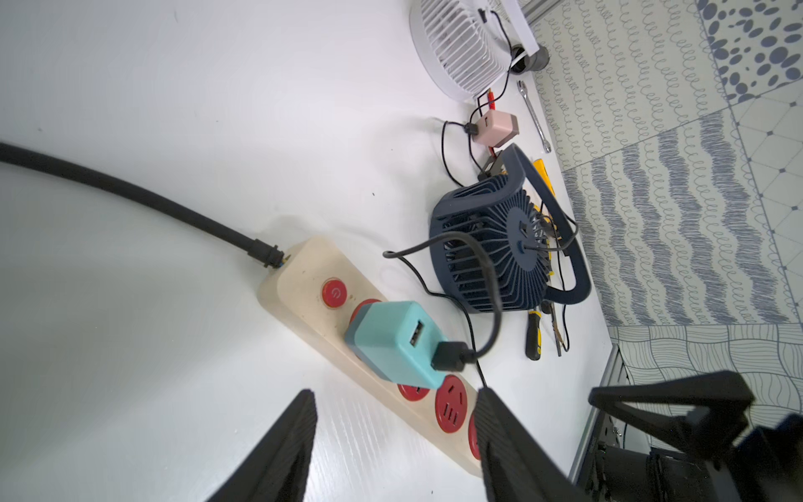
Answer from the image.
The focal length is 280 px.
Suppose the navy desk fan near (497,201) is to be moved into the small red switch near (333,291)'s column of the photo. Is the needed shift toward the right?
no
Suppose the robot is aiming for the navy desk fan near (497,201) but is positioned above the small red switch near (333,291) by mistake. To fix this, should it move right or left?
right
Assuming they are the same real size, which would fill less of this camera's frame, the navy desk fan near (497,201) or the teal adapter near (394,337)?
the navy desk fan
